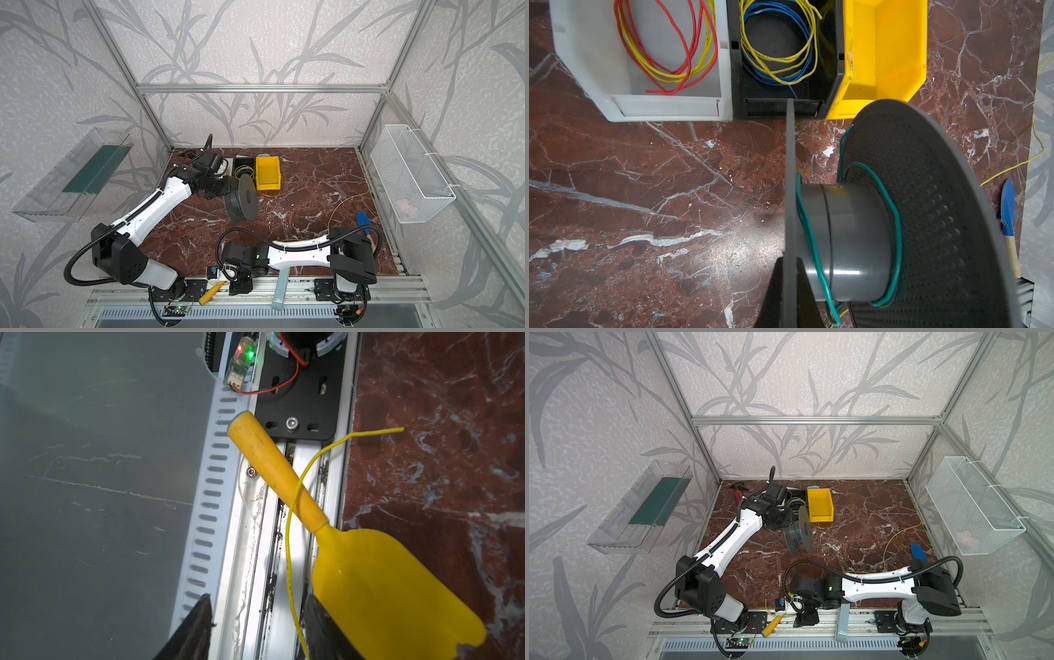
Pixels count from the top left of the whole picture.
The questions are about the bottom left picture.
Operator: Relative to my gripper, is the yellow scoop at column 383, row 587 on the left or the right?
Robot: Looks like right.
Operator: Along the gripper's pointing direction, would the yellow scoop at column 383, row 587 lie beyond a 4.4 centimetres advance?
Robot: no
